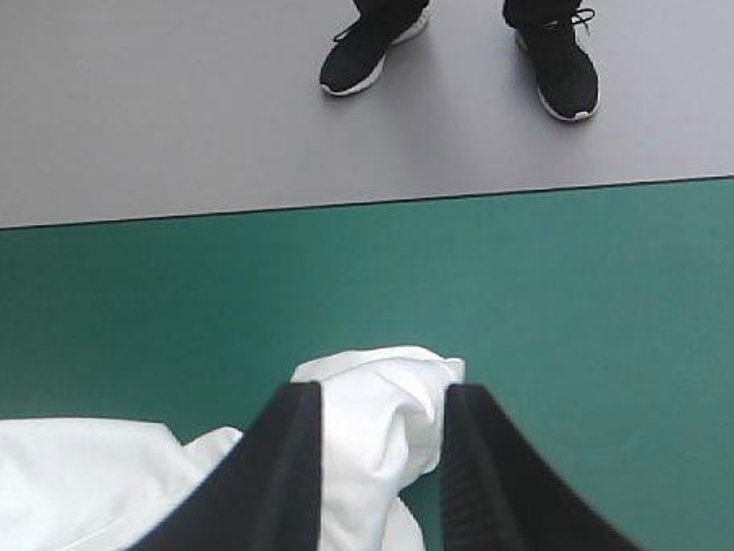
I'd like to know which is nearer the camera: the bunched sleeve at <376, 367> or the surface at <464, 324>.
the bunched sleeve at <376, 367>
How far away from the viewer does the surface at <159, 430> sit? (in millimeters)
433 millimeters
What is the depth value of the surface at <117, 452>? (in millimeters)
429 millimeters
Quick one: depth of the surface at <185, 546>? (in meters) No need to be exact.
0.08 meters
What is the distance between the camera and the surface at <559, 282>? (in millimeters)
445 millimeters
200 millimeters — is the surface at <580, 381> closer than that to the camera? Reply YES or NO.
NO
